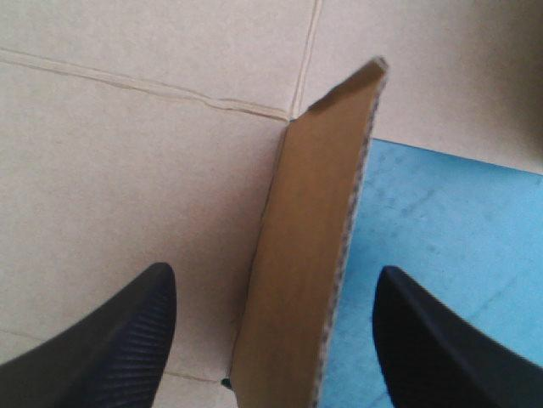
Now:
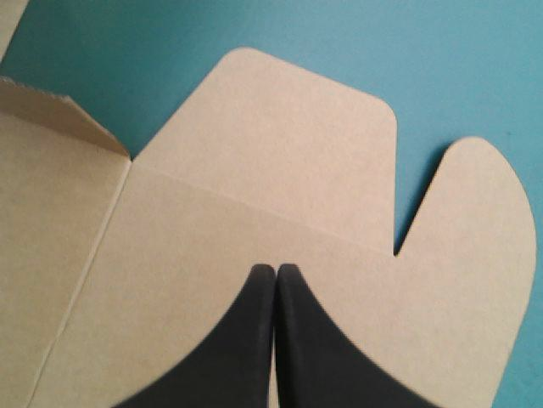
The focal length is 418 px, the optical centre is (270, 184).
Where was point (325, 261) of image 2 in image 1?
out of view
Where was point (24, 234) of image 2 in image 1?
[80, 310]
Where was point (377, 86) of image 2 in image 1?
out of view
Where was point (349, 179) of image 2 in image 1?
out of view
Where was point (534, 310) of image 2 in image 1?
out of view
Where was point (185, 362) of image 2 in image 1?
on the gripper
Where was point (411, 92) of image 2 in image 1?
out of view
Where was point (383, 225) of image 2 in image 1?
out of view
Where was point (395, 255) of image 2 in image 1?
out of view
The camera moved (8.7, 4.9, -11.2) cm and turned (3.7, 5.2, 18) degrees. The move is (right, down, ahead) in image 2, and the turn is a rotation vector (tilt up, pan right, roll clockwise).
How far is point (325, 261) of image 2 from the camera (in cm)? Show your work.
Same point in image 1: out of view, so can't triangulate
Estimated depth ≈ 28.0 cm
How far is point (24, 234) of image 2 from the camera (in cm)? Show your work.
Same point in image 1: (80, 310)
Lens distortion: small
Without the rotation = (80, 310) rotated by (-3.7, -5.2, -18) degrees = (84, 409)
Disparity in y = 409 - 234 = 175 px
Pixels from centre = 409 - 184 = 225 px
Depth = (focal length × move down - pixels from centre × move ahead) / disparity = (418 × 4.9 - 225 × (-11.2)) / 175 = (2048.2 - (-2520)) / 175 = 4568.2 / 175 = 26.1 cm
